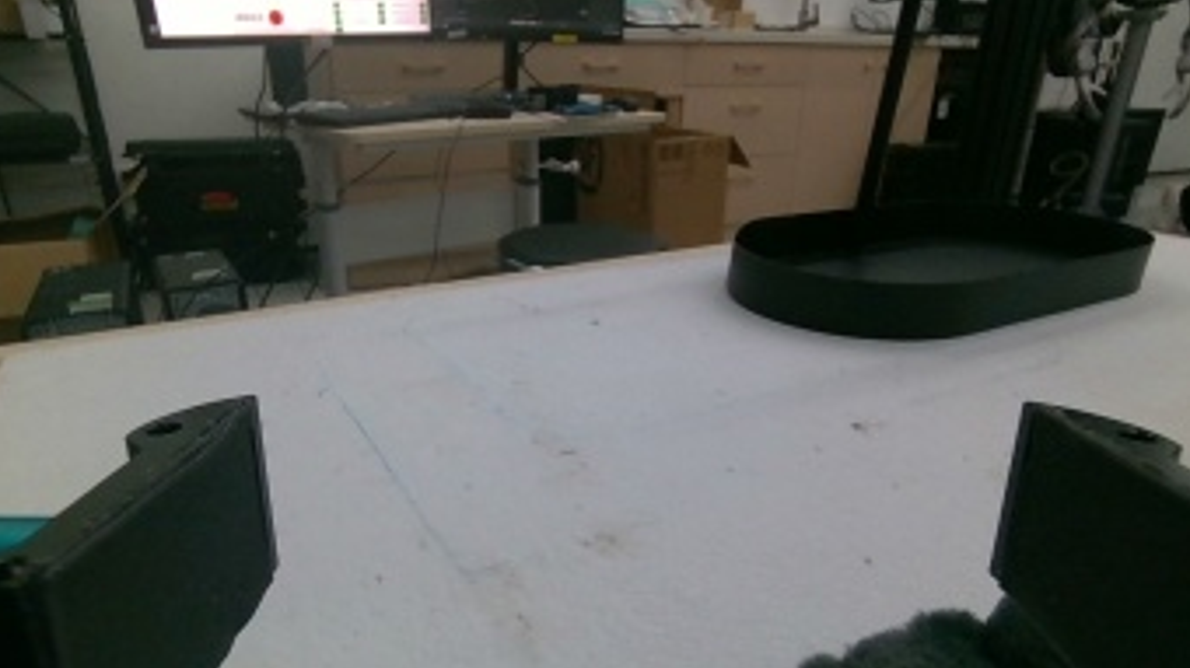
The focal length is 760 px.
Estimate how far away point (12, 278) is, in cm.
204.8
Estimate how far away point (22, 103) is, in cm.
257.3
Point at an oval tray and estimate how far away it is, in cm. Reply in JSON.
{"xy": [925, 257], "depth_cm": 53.6}
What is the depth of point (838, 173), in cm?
305.7
